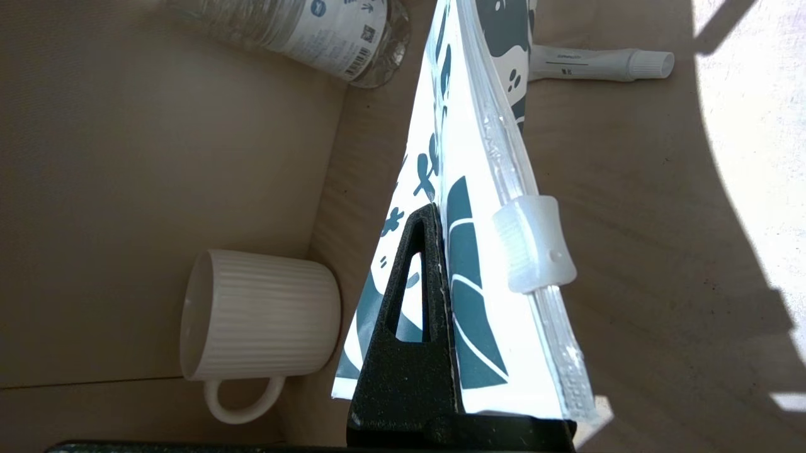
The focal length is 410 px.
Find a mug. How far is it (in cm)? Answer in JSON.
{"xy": [261, 312], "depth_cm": 27.1}
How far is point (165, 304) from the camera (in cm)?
32.3
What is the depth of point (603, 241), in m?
0.163
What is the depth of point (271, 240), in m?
0.358
